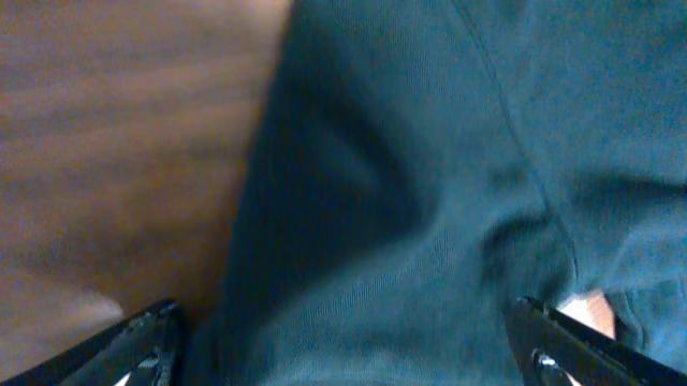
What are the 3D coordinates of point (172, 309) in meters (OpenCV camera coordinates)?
(-0.046, 0.030, 0.091)

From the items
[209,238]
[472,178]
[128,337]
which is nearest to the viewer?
[128,337]

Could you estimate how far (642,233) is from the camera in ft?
0.619

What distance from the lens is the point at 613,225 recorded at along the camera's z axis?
0.593 ft

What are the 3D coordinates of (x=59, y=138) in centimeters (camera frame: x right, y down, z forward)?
(-6.6, -1.3, 7.9)

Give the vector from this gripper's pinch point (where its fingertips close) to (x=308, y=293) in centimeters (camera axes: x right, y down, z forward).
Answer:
(-1.1, -0.2, 1.5)

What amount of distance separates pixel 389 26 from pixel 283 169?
0.059 m

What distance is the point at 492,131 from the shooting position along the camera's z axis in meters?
0.144

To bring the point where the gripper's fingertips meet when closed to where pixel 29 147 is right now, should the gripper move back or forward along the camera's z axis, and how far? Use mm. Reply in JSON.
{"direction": "back", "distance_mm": 18}

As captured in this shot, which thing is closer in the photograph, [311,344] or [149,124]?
[149,124]

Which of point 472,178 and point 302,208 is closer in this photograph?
point 302,208

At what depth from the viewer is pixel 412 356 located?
0.137 m

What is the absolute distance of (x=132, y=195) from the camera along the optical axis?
0.088 m

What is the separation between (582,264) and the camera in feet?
0.573

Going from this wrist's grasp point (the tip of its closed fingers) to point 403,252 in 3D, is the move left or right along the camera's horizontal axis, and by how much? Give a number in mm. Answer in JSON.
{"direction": "right", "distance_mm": 22}

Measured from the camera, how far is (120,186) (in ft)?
0.283

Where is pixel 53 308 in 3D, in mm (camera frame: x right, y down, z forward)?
(-71, 28, 83)

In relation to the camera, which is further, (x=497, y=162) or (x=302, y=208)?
(x=497, y=162)

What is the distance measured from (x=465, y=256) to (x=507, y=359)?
58 millimetres

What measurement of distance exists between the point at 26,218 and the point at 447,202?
4.98 inches

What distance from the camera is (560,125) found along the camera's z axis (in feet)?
0.535

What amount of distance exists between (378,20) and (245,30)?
4.3 cm

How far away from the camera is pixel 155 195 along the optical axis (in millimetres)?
90

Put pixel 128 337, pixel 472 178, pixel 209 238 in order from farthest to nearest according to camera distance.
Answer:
pixel 472 178 → pixel 209 238 → pixel 128 337

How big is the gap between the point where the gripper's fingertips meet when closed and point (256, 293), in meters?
0.027

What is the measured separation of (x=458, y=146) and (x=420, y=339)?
78 mm

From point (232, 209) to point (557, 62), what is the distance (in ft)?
0.504
